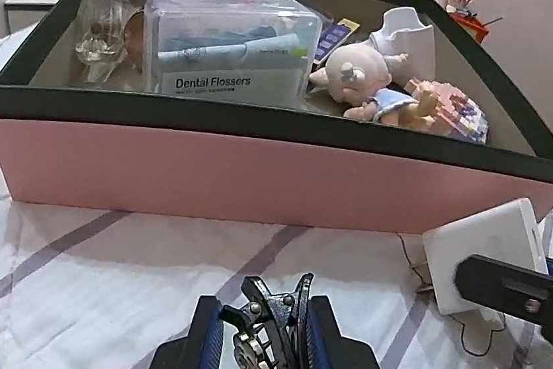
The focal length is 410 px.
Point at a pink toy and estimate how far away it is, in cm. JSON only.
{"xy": [354, 73], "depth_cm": 21.9}
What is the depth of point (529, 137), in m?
0.21
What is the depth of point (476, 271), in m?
0.15
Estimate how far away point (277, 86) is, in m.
0.21
